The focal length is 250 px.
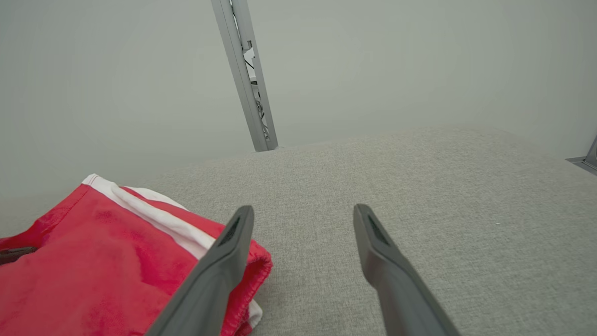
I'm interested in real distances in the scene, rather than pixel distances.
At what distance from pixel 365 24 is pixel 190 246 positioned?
0.585m

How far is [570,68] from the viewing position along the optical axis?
0.601 metres

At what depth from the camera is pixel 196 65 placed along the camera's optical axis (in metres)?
0.589

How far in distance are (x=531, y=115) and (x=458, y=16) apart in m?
0.357

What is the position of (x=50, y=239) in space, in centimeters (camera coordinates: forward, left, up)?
(23.7, 25.2, -7.2)

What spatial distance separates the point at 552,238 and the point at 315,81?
21.27 inches

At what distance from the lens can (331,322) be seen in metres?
0.141

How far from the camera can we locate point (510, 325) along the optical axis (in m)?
0.127

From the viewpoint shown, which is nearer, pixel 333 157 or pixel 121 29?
pixel 333 157

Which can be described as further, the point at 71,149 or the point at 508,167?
the point at 71,149

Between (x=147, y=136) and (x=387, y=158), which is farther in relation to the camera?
(x=147, y=136)

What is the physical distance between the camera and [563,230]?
17.8 centimetres

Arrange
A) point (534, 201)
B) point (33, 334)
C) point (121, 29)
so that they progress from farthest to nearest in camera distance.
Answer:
point (121, 29), point (534, 201), point (33, 334)

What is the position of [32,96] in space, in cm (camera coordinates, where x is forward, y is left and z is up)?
(59.8, 65.7, 17.8)

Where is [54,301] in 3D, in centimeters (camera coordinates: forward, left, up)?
(16.1, 17.4, -9.5)

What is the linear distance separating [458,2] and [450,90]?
187mm

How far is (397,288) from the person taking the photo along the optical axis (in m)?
0.067

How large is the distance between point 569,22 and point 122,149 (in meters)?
1.148

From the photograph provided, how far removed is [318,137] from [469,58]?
0.403 metres

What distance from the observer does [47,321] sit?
0.149 m

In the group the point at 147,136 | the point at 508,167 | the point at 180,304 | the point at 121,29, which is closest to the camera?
the point at 180,304

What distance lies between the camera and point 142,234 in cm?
20.1

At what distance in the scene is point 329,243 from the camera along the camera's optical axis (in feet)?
0.638
